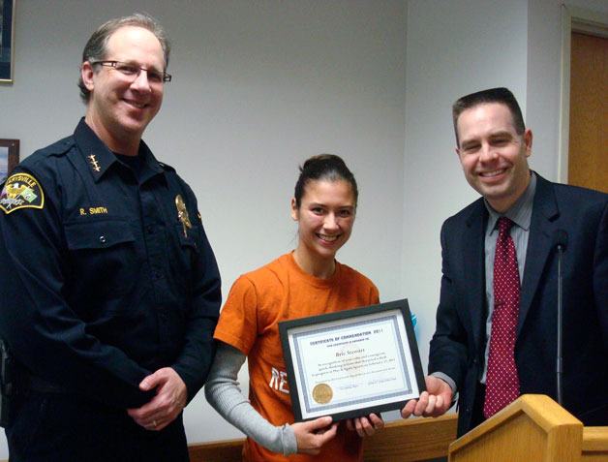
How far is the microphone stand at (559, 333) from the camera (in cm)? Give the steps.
Opposite edges: (560, 244), (559, 404)
Actual span ≈ 38.2 cm
Span in pixels = sqrt((560 - 559)^2 + (404 - 244)^2) = 160 px
Focal length ≈ 600 px
Depth = focal length * actual span / span in pixels = 600 * 38.2 / 160 = 143.2 cm
